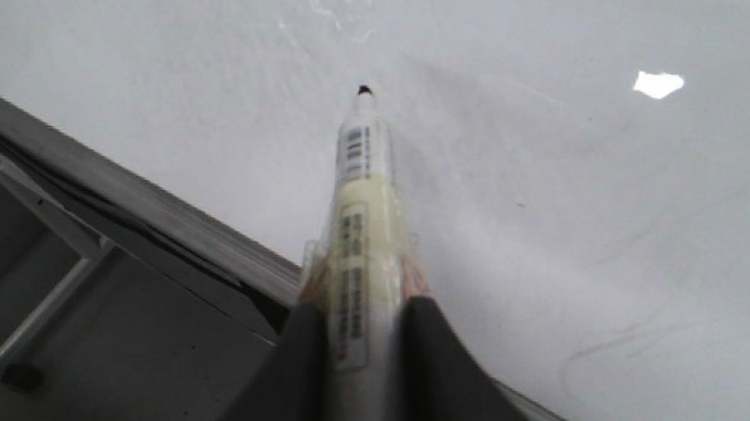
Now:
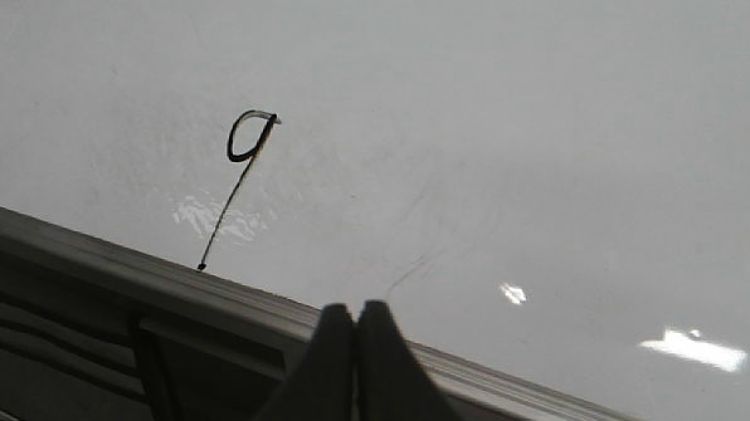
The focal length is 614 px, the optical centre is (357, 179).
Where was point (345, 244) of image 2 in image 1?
[501, 274]
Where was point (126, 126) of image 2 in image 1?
[174, 30]
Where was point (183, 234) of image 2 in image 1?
[261, 203]
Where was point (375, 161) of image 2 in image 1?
[569, 154]
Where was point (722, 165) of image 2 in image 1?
out of view
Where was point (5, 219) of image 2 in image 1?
[44, 137]
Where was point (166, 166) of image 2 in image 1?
[233, 101]
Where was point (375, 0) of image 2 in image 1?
out of view
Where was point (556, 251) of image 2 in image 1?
out of view
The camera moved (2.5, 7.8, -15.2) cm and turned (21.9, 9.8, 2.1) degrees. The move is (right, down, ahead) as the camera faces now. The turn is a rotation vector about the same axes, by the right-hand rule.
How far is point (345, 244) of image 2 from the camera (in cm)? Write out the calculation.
In image 1: (501, 274)
Lens distortion: small
With the camera's turn undone = (501, 274) rotated by (-21.9, -9.8, -2.1) degrees = (413, 533)
Disparity in y = 533 - 244 = 289 px
Pixels from centre = 533 - 179 = 354 px
Depth = (focal length * move down - pixels from centre * move ahead) / disparity = (614 * 7.8 - 354 * (-15.2)) / 289 = (4789.2 - (-5380.8)) / 289 = 10170 / 289 = 35.2 cm
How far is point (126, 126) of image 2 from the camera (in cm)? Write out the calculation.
In image 1: (174, 30)
Lens distortion: small
With the camera's turn undone = (174, 30) rotated by (-21.9, -9.8, -2.1) degrees = (54, 276)
Disparity in y = 276 - 126 = 150 px
Pixels from centre = 276 - 179 = 97 px
Depth = (focal length * move down - pixels from centre * move ahead) / disparity = (614 * 7.8 - 97 * (-15.2)) / 150 = (4789.2 - (-1474.4)) / 150 = 6263.6 / 150 = 41.8 cm
